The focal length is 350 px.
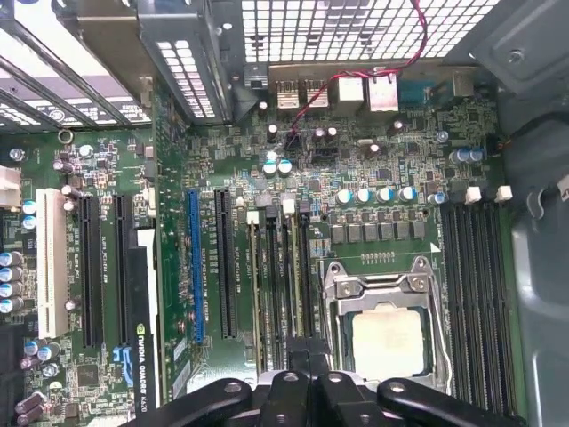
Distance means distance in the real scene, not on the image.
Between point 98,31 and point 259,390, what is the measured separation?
13.2 centimetres

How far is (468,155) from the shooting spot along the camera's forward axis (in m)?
0.224

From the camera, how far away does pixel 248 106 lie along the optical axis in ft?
0.737

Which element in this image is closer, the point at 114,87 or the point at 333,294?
the point at 114,87

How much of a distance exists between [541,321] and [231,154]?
0.712 feet

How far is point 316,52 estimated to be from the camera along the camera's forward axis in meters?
0.184

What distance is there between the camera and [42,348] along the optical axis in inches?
7.96

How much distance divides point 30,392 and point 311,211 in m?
0.201

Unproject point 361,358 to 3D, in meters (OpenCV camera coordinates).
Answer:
(0.048, 0.085, 0.213)

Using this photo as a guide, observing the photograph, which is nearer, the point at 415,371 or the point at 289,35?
the point at 289,35

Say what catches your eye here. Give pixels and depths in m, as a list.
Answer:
- processor socket (384, 328): 0.215 m

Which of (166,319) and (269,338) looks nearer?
(166,319)

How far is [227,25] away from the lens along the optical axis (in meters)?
0.155

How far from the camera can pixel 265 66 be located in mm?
193

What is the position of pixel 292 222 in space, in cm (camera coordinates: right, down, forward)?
(0.6, 0.3, 21.7)

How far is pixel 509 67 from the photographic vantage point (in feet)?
0.573

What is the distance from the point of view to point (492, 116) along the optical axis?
236 mm

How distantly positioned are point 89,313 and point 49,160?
0.098 metres
